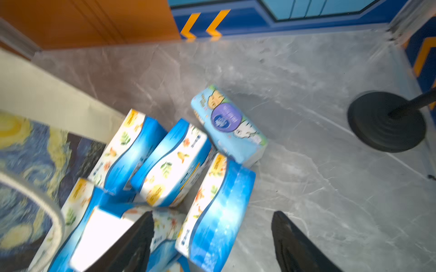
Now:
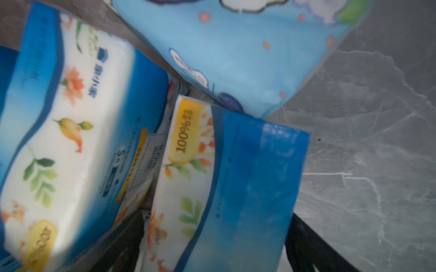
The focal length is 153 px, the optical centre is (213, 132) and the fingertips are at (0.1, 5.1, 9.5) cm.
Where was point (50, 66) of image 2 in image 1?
[180, 136]
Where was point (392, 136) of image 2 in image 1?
[313, 197]
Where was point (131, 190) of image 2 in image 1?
[185, 186]
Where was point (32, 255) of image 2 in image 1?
[152, 196]
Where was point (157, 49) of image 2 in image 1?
[213, 139]
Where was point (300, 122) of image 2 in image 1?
[268, 180]
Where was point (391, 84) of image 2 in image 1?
[312, 171]
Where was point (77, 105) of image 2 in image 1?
[185, 148]
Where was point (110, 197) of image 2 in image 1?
[180, 185]
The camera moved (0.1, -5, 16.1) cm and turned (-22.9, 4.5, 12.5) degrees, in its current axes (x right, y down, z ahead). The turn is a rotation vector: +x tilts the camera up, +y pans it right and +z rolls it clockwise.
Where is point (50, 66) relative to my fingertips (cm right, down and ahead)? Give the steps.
In image 1: (180, 136)
Lens distortion: small
With the camera's turn undone = (180, 136) rotated by (22.9, -4.5, -12.5) degrees = (159, 81)
Disparity in x = 159 - 50 = 109 px
Pixels from centre = 159 - 213 = -54 px
Depth = (focal length × move right - pixels from centre × move ahead) / disparity = (153 × 0.1 - (-54) × 16.1) / 109 = (15.3 - (-869.4)) / 109 = 884.7 / 109 = 8.1 cm
Right of the camera ≈ -8.7 cm
Down from the camera ≈ -3.3 cm
Offset = (right, down, depth) - fingertips = (-8.7, -3.3, 8.1) - (0.1, 5.1, 9.5) = (-8.8, -8.4, -1.4) cm
Between the fingers? no
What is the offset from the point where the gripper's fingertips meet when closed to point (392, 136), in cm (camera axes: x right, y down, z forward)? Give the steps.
In image 1: (313, 197)
Lens distortion: small
With the camera's turn undone = (313, 197) rotated by (22.9, -4.5, -12.5) degrees = (296, 112)
Disparity in x = 296 - 392 = -96 px
Pixels from centre = 296 - 213 = 83 px
Depth = (focal length × move right - pixels from centre × move ahead) / disparity = (153 × 0.1 - 83 × 16.1) / (-96) = (15.3 - 1336.3) / (-96) = -1321 / (-96) = 13.8 cm
Right of the camera ≈ 16.3 cm
Down from the camera ≈ 0.3 cm
Offset = (right, down, depth) - fingertips = (16.3, 0.3, 13.8) - (0.1, 5.1, 9.5) = (16.2, -4.8, 4.3) cm
Between the fingers? no
